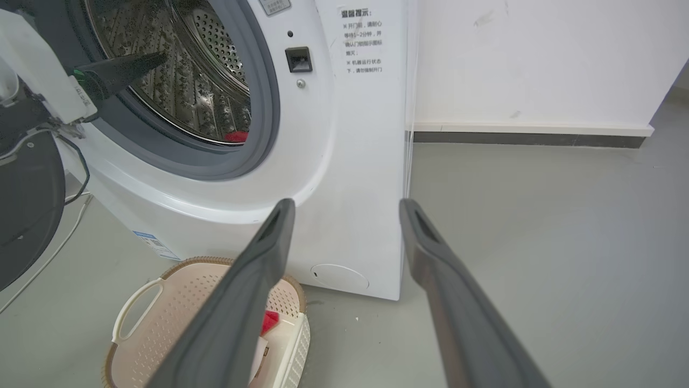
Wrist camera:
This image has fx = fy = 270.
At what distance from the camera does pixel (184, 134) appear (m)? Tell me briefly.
Seen from the camera, pixel (184, 134) lies at a depth of 0.474 metres.

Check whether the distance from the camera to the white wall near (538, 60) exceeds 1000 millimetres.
no

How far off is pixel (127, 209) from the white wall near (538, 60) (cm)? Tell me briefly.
The estimated distance from pixel (127, 209) to the white wall near (538, 60) is 102.8 centimetres.

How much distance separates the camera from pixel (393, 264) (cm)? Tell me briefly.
Relative to the camera, pixel (393, 264) sits at a depth of 42.5 centimetres.

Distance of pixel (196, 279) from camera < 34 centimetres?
no

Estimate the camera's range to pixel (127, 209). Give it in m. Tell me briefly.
The distance between the lens and pixel (127, 209) is 0.514 metres.

